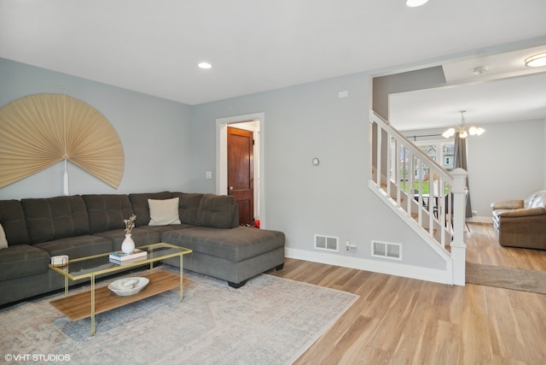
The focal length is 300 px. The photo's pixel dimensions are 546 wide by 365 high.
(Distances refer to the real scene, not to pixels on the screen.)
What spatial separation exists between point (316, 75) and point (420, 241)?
240cm

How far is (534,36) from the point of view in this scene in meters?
2.79

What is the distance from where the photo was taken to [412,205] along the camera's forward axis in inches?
177

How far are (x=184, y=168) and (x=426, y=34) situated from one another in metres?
4.19

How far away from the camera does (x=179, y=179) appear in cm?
532

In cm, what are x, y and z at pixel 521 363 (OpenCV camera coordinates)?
(158, 115, 189)

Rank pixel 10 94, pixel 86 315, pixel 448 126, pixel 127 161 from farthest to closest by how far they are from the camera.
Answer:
pixel 448 126
pixel 127 161
pixel 10 94
pixel 86 315

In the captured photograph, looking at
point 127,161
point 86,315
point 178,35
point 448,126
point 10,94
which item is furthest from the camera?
point 448,126

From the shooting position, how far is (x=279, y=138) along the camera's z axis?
14.6ft

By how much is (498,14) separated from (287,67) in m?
2.02

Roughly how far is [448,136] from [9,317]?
24.8 ft

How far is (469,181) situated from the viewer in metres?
7.75

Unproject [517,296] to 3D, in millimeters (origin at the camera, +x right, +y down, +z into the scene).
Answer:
(2435, 1130, 2955)

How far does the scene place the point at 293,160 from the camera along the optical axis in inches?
170

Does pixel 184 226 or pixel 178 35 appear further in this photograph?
pixel 184 226

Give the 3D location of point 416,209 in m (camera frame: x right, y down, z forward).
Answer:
(2.14, 0.41, 4.42)

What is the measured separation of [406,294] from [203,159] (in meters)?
3.84

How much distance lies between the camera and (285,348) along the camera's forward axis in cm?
205

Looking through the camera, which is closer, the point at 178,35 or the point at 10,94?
the point at 178,35

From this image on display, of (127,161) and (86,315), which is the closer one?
(86,315)

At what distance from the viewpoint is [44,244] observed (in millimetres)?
3092

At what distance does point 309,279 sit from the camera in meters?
3.44

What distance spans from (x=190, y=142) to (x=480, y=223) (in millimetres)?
7337
